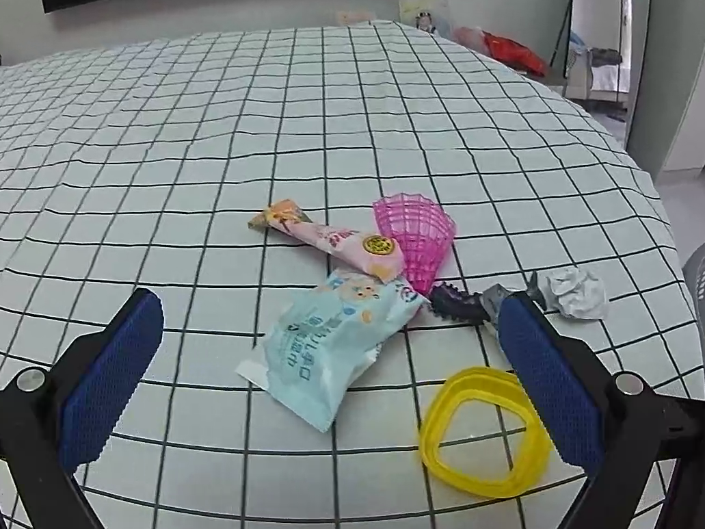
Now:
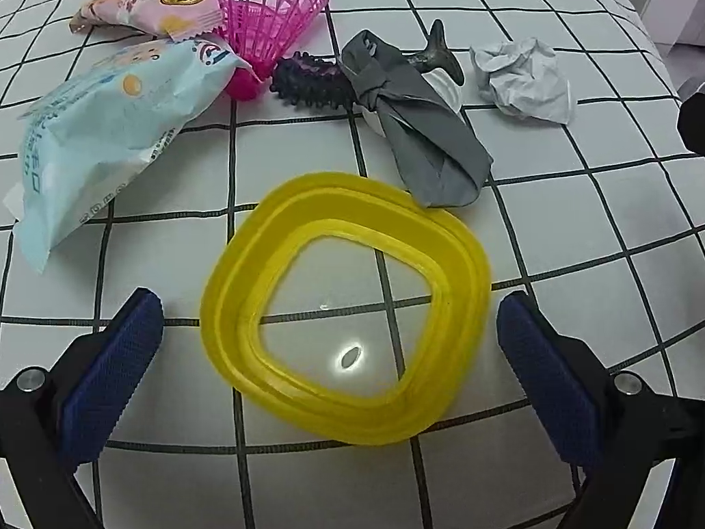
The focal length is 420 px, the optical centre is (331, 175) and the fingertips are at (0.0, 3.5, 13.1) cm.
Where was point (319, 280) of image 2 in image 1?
[467, 423]
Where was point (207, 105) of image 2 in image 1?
[402, 324]
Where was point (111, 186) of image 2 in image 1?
[355, 377]
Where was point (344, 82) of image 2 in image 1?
[481, 311]
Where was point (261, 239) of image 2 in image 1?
[441, 403]
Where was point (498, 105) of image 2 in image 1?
[562, 312]
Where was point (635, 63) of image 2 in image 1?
[653, 260]
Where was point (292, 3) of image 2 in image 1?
[439, 244]
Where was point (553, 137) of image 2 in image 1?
[593, 328]
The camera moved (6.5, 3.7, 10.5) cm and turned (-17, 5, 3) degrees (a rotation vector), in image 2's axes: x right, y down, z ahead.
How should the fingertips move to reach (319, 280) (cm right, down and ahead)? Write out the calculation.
Same point in image 1: (467, 423)
Lens distortion: too large to triangulate
Estimated depth: about 12.5 cm
Right of the camera = (x - centre x) * depth / focal length = (319 - 331) * 12.5 / 420 = -0.4 cm
Down from the camera = (y - centre y) * depth / focal length = (280 - 175) * 12.5 / 420 = 3.1 cm
From the fingertips = (right, down, depth) - fingertips = (-0.4, 3.1, 12.5) - (0.0, 3.5, 13.1) = (-0.4, -0.4, -0.6) cm
If I closed now, would that point be between the fingertips? yes
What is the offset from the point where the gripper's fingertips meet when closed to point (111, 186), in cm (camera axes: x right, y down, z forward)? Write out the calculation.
Same point in image 1: (355, 377)
Lens distortion: too large to triangulate
Estimated depth: about 11.6 cm
Right of the camera: about -6.8 cm
Down from the camera: about 0.3 cm
From the fingertips = (right, down, depth) - fingertips = (-6.8, 0.3, 11.6) - (0.0, 3.5, 13.1) = (-6.8, -3.2, -1.5) cm
If I closed now, would that point be between the fingertips? no
